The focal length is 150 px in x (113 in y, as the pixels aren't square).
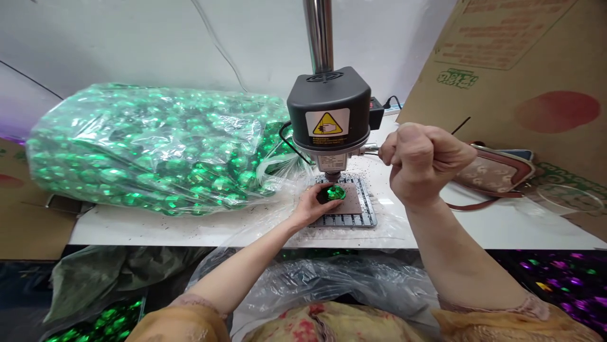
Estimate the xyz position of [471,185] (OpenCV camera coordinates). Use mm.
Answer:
(415, 48, 361)

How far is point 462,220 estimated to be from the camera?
1.166ft

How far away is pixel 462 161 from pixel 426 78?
21.89 inches

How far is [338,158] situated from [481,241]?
0.47m

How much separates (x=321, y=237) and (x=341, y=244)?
0.151 feet

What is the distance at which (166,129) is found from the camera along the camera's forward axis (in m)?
0.39

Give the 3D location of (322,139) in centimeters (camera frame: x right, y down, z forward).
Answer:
(2.2, -4.3, 15.1)

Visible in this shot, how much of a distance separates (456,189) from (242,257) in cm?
53.4

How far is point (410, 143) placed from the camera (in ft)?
0.37

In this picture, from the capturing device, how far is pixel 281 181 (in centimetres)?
38.7

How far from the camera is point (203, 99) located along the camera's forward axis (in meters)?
0.50

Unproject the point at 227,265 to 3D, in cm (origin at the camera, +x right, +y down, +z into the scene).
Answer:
(-12.9, 21.6, 25.6)

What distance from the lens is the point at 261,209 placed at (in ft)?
1.44

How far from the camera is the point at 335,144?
6.07 inches

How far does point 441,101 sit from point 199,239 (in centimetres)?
86.3

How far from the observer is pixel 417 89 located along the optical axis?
0.49 m

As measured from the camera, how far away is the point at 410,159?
119mm
